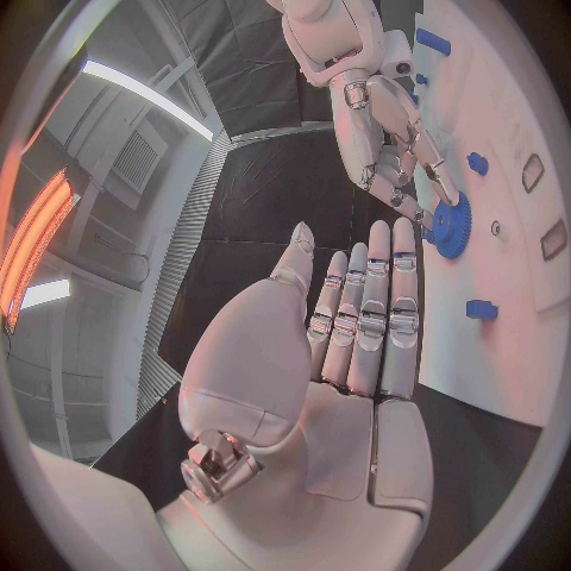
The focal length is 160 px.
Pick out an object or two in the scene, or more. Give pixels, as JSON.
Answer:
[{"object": "gear", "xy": [452, 225]}]

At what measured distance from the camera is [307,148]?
90.5 cm

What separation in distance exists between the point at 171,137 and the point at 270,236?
1986 millimetres

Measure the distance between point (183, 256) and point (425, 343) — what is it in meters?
1.401

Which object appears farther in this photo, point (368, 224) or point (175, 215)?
point (175, 215)

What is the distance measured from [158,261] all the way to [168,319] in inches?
23.79

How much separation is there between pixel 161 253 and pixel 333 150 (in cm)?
160.9

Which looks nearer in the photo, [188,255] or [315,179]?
[315,179]

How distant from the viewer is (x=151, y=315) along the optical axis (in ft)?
3.667

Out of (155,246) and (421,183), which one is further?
(155,246)

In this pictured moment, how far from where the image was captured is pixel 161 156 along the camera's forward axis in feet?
4.359

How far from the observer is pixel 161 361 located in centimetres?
93.8

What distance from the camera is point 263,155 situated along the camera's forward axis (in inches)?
40.33

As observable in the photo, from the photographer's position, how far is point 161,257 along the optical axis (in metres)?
1.224

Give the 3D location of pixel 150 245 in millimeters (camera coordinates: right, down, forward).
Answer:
(-1452, -353, 1297)

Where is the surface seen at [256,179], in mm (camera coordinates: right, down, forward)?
(-219, -595, 989)

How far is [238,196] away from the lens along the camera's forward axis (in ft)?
3.312

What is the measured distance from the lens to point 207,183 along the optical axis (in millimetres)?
1204
